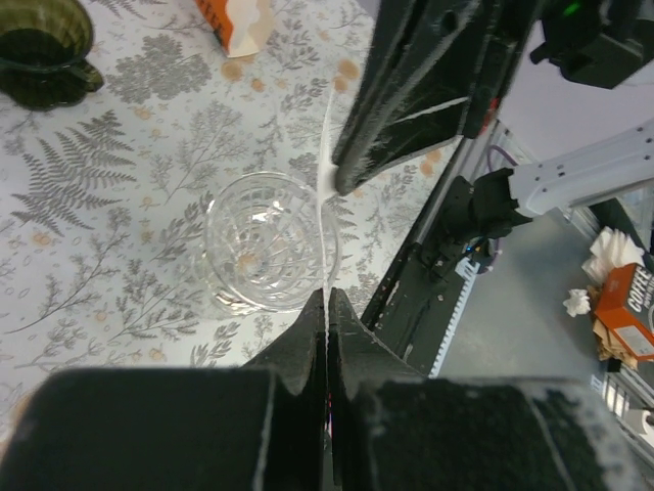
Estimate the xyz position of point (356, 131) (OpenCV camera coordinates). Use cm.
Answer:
(1.0, -5.0, 17.5)

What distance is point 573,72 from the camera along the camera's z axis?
0.255m

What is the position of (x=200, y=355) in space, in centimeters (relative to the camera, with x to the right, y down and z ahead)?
(-14.7, 12.0, 44.2)

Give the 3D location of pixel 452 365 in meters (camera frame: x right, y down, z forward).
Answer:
(0.181, 0.181, 0.606)

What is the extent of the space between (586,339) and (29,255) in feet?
2.989

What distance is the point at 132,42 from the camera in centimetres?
49.3

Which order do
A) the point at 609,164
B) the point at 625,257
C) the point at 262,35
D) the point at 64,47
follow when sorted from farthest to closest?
the point at 625,257 > the point at 262,35 > the point at 609,164 > the point at 64,47

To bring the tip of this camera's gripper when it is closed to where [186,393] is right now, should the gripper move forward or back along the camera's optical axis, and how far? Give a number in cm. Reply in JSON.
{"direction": "back", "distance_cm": 11.7}

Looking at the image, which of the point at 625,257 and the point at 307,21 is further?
the point at 625,257

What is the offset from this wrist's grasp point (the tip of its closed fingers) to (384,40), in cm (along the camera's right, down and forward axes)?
(2.4, -10.9, 2.4)

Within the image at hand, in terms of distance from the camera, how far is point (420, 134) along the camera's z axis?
0.204 meters

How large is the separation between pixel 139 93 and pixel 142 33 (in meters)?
0.088

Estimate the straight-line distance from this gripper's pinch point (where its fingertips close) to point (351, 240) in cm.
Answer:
42.9

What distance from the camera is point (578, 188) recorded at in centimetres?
49.1

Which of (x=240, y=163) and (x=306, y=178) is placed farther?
(x=306, y=178)

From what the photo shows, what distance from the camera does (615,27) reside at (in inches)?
9.11

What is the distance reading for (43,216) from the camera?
402 mm

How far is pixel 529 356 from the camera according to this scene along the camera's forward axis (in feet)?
2.279

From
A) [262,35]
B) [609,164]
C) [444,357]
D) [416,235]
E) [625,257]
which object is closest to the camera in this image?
[609,164]

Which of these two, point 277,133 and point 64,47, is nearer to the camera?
point 64,47

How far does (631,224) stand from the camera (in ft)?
2.981

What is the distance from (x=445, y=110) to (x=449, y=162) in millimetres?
553

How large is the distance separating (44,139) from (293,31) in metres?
0.390

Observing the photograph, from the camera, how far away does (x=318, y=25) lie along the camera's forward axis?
653 millimetres

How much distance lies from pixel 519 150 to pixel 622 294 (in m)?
0.344

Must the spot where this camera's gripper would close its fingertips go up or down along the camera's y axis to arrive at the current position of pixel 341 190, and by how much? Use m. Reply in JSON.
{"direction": "up", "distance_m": 0.045}

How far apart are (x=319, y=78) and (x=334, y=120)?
7.2 centimetres
